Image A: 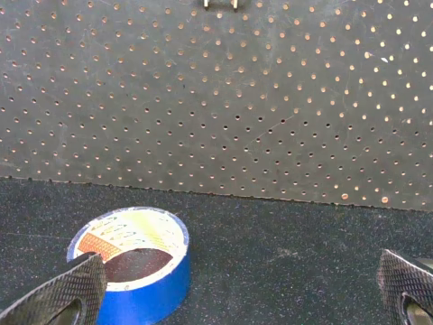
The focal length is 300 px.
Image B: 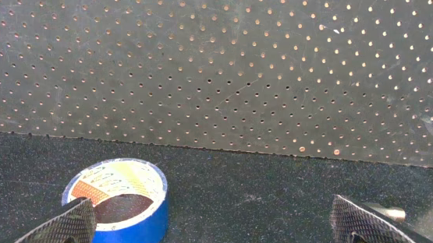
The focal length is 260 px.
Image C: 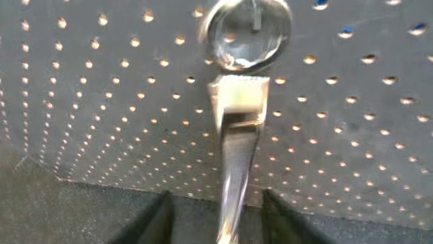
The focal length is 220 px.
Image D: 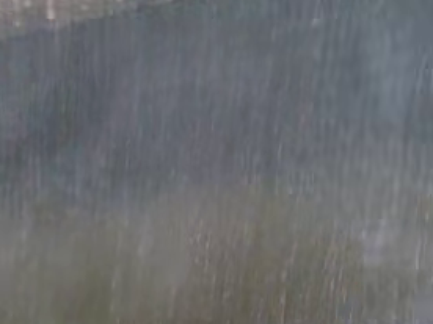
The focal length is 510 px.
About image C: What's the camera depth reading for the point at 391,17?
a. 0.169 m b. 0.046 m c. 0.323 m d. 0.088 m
d.
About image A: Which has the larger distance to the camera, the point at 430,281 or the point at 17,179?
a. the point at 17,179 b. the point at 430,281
a.
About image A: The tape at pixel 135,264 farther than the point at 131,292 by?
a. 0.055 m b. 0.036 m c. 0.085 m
c.
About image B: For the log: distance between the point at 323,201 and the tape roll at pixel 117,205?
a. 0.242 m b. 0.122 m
a.
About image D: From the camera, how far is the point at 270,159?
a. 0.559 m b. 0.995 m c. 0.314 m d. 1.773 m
c.
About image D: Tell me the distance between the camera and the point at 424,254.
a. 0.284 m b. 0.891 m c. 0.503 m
a.
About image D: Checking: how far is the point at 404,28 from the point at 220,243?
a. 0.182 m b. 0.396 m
a.
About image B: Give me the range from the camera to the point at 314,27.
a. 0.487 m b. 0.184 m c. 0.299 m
c.
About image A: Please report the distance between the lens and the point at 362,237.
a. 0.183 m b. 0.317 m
b.
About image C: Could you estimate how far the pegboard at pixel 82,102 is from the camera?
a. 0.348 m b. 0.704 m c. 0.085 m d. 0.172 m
d.
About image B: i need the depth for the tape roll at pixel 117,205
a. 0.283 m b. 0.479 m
a.
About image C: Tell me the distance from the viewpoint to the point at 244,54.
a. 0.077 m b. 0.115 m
b.
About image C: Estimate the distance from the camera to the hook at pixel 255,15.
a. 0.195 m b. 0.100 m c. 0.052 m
b.
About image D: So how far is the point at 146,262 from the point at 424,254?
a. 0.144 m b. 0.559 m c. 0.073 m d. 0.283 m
a.
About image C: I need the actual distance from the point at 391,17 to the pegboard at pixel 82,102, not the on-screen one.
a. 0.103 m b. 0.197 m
b.
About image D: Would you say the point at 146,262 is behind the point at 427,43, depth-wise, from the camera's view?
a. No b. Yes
a.
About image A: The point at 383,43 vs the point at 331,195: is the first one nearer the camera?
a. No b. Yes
b.
